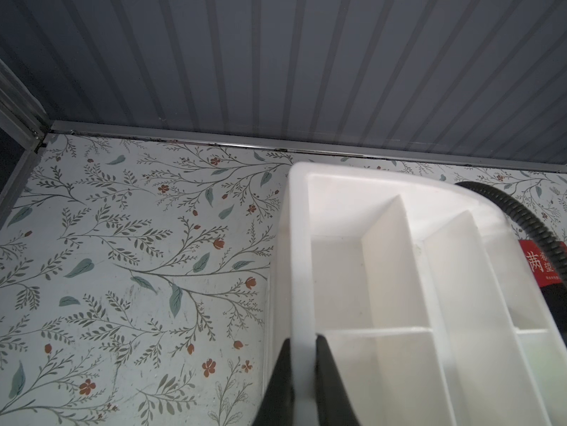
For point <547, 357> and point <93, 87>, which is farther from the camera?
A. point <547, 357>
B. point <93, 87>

B. point <93, 87>

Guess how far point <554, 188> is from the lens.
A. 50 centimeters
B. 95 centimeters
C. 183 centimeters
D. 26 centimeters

A. 50 centimeters

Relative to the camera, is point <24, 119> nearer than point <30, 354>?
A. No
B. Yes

A. No

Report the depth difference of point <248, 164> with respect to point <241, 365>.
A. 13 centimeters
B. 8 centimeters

A. 13 centimeters

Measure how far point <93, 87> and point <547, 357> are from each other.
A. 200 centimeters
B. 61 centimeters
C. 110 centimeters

B. 61 centimeters

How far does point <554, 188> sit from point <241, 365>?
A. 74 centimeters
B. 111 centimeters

A. 74 centimeters

